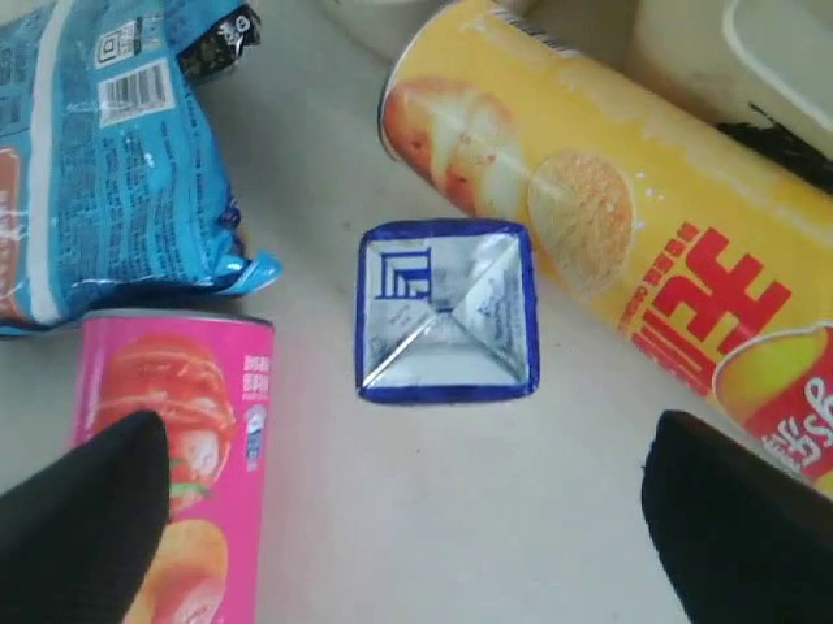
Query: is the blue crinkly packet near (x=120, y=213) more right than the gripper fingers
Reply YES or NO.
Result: NO.
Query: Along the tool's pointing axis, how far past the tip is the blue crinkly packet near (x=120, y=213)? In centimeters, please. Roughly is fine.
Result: 13 cm.
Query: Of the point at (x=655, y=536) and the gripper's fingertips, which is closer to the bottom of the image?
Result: The point at (x=655, y=536).
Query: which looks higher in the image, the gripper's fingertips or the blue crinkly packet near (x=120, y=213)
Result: The blue crinkly packet near (x=120, y=213).
